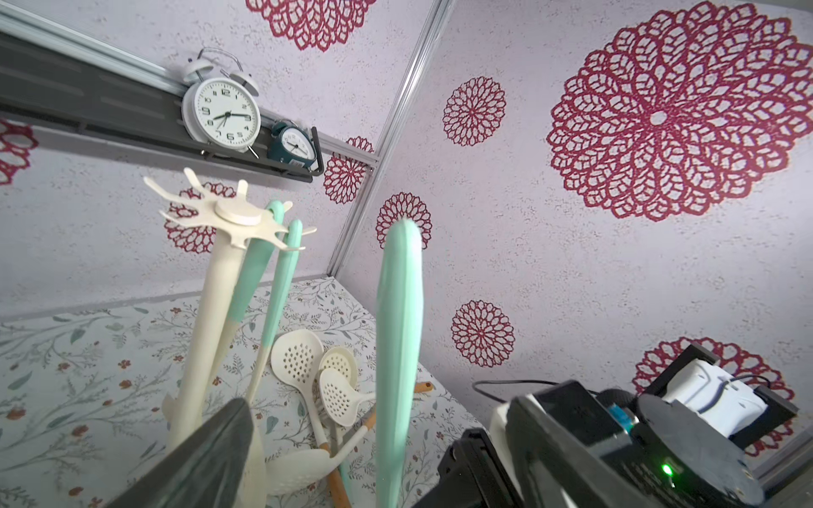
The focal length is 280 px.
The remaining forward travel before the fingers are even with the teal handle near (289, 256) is 0.110 m.
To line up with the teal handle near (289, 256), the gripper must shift left.
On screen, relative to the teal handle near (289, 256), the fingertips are lower.
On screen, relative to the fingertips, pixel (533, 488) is lower.
